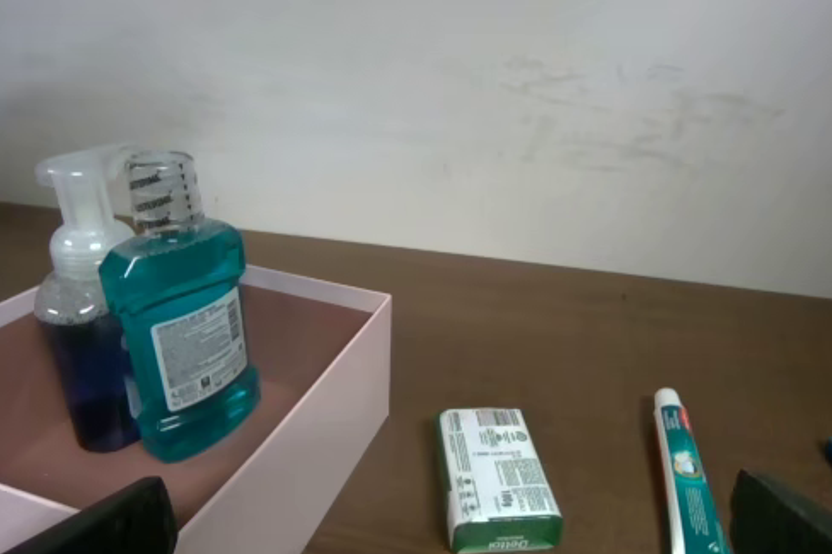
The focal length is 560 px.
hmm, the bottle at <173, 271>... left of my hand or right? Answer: left
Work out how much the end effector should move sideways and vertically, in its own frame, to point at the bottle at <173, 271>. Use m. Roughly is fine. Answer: left 0.14 m; down 0.03 m
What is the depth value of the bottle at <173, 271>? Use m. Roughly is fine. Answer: 0.28 m
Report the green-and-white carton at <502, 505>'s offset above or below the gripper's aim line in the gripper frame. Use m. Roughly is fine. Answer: down 0.14 m
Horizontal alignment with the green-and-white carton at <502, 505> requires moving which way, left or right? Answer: right
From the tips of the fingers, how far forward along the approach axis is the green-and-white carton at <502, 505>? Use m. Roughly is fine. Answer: 0.14 m
